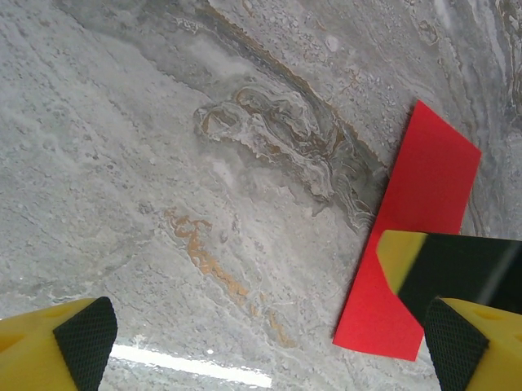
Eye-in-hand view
Question: distance from fingertips to the red paper near 430,185? No need to be exact. Reply in plain English.
Answer: About 216 millimeters from the red paper near 430,185.

